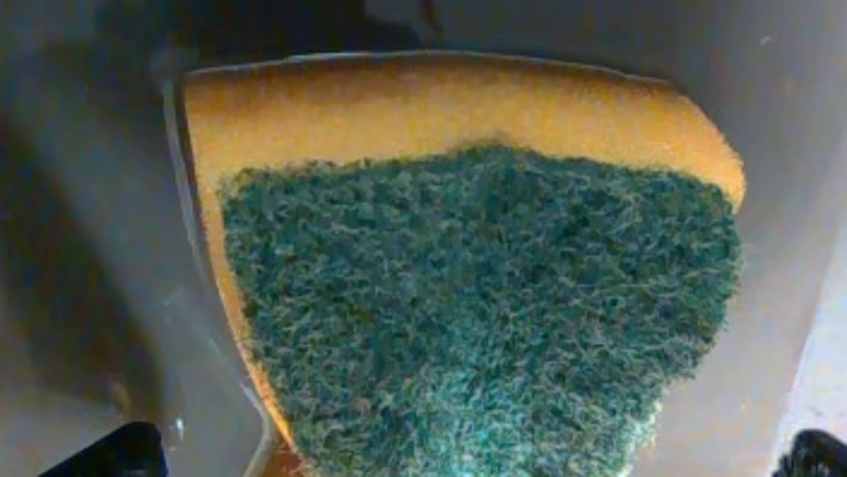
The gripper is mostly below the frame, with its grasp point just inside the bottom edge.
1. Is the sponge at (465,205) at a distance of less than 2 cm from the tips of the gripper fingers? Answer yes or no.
No
